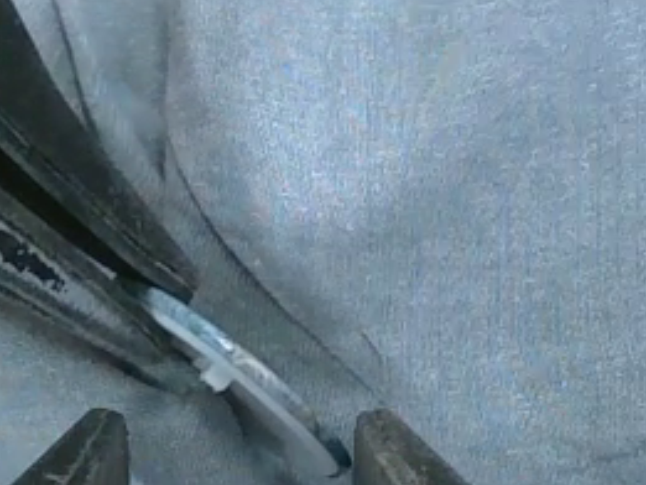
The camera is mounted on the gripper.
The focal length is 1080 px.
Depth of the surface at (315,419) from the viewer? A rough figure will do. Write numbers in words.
Sixteen centimetres.

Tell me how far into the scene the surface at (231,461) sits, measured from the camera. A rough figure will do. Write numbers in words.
Seventeen centimetres.

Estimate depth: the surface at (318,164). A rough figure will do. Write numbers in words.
Sixteen centimetres.

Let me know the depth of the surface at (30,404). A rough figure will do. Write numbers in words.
Seventeen centimetres.

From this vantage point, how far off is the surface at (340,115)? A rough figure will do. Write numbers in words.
Sixteen centimetres.

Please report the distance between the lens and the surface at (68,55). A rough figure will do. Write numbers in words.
Eighteen centimetres.

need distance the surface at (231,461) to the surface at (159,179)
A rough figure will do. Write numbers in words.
Five centimetres.

